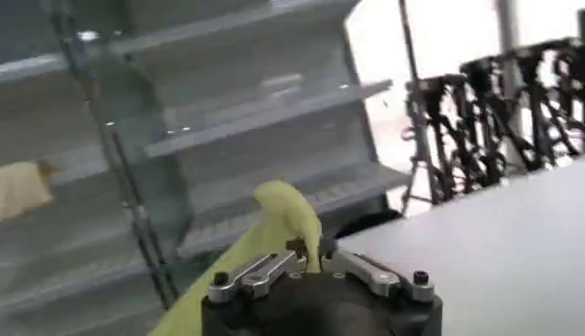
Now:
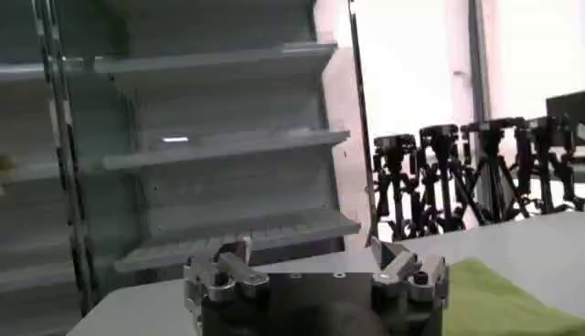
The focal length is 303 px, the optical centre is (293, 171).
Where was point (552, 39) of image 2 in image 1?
out of view
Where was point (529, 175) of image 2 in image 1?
[570, 99]
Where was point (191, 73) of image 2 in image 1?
[213, 39]
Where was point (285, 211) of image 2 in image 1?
[324, 170]
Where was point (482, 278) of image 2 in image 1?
out of view
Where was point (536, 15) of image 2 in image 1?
out of view
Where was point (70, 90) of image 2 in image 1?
[98, 79]
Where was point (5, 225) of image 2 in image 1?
[53, 226]
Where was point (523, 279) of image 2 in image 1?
out of view
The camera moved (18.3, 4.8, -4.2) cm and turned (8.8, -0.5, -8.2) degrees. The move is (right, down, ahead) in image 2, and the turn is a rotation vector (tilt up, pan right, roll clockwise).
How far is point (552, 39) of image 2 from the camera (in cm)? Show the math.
Same point in image 1: out of view, so can't triangulate
Depth by eye ≈ 195.7 cm
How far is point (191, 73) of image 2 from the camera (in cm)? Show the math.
Same point in image 1: (213, 39)
Lens distortion: small
Corrected for the turn = (213, 39) rotated by (-8.8, 0.5, 8.2) degrees = (235, 82)
Disparity in x = 235 - 191 = 44 px
Pixels from centre = 235 - 293 = -58 px
Depth = (focal length × move right - pixels from centre × move ahead) / disparity = (303 × 18.3 - (-58) × (-4.2)) / 44 = (5544.9 - 243.6) / 44 = 5301.3 / 44 = 120.5 cm
